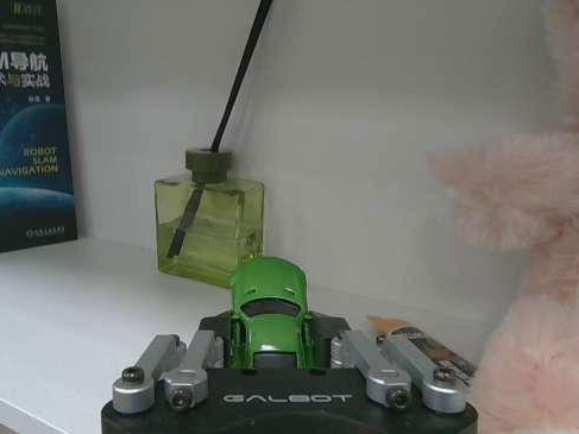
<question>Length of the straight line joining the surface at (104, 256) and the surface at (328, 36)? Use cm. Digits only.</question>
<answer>30.1</answer>
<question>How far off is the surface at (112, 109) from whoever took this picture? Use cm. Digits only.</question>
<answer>46.5</answer>
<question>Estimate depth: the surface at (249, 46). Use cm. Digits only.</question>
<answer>36.7</answer>
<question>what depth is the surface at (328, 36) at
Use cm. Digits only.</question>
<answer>36.1</answer>
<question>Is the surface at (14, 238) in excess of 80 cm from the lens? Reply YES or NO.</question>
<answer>NO</answer>
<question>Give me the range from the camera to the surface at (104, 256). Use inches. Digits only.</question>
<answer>18.2</answer>
